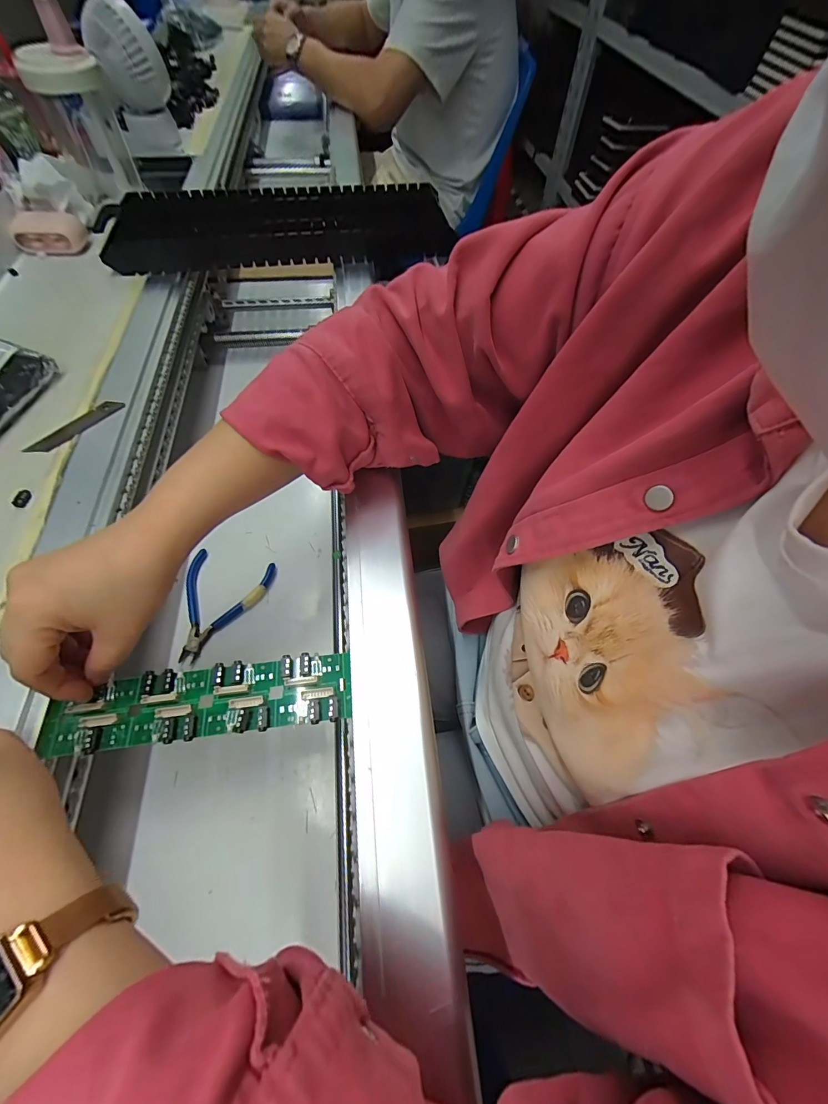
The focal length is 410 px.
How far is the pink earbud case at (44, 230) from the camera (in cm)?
48.0
